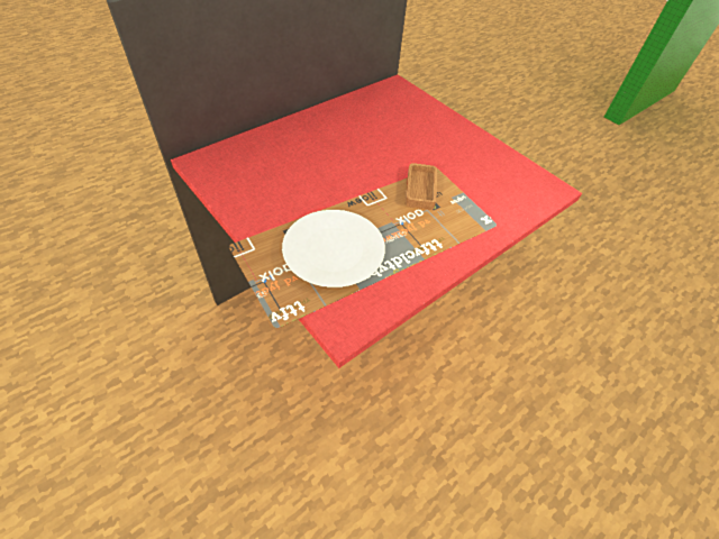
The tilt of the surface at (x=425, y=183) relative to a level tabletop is 0°.
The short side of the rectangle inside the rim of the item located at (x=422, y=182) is 5.8 centimeters.
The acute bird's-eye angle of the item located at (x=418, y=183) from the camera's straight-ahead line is 3°.
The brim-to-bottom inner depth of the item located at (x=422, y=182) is 1.8 centimeters.
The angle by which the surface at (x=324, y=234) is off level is 2°.
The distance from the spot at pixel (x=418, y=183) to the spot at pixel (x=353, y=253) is 28.9 centimeters.
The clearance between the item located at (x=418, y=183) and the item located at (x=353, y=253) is 11.7 centimeters.
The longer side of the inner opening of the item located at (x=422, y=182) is 12.6 centimeters.
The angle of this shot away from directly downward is 38°.
